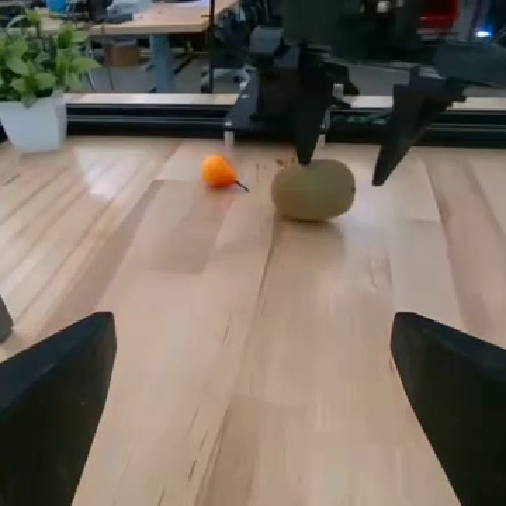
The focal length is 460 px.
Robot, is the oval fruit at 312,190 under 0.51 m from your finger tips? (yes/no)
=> yes
